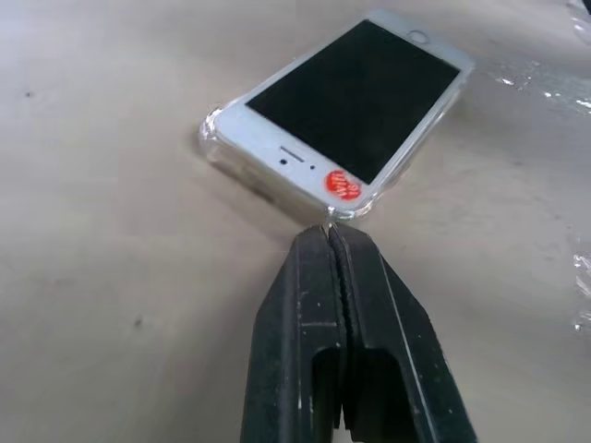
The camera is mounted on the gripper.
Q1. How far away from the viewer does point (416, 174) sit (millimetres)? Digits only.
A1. 136

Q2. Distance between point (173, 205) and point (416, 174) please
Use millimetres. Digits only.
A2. 87

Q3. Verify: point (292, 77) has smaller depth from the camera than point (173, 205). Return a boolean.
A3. False

